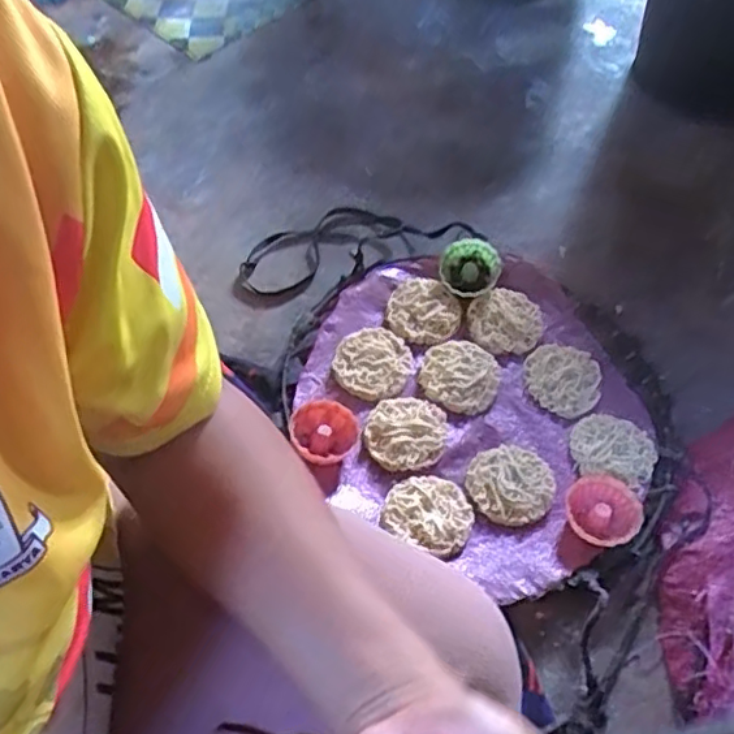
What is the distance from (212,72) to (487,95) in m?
0.369

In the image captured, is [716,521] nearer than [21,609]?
No

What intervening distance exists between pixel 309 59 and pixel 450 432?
0.562 meters

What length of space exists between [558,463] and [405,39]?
27.36 inches

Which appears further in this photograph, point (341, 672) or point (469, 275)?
point (469, 275)

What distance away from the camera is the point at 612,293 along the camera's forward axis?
0.769m

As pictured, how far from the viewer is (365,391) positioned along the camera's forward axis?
697 millimetres

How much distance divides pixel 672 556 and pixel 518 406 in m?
0.186

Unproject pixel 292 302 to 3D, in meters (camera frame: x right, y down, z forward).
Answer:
(-0.077, -0.066, 0.753)

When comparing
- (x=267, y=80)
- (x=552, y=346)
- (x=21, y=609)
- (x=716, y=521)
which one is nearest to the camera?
(x=21, y=609)

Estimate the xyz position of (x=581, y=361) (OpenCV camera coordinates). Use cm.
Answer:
(21.1, -0.6, 72.5)

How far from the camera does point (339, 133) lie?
0.875 metres

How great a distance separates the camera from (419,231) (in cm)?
80.6

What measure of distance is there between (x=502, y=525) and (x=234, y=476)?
32.9 centimetres

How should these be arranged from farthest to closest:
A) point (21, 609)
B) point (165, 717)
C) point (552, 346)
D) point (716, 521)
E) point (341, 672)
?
point (552, 346)
point (716, 521)
point (165, 717)
point (341, 672)
point (21, 609)

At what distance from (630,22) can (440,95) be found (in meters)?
0.290

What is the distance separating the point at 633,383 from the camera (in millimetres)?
721

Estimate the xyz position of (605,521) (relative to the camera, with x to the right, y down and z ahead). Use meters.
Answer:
(0.204, 0.132, 0.629)

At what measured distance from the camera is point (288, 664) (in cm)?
33.7

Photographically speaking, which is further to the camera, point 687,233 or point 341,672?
point 687,233

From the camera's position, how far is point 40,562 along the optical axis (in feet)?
0.821

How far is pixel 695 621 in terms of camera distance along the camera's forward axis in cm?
59.3

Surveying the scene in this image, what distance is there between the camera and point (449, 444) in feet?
2.195
